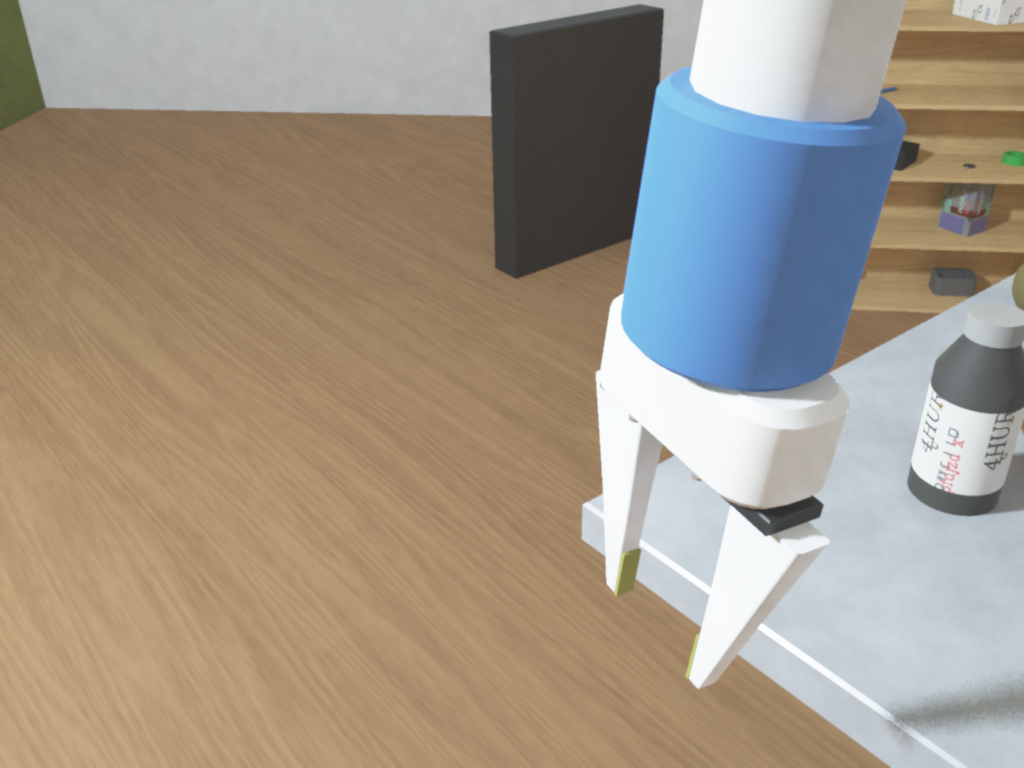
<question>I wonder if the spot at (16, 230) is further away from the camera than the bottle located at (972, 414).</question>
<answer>Yes</answer>
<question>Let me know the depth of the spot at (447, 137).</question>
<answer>Roughly 3.38 meters</answer>
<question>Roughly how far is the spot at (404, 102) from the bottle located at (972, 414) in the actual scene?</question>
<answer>Roughly 3.31 meters</answer>
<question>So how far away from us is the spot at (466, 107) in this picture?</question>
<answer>Roughly 3.59 meters</answer>
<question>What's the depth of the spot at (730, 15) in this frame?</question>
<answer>Roughly 0.24 meters</answer>
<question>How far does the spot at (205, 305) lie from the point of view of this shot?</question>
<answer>Roughly 2.28 meters</answer>
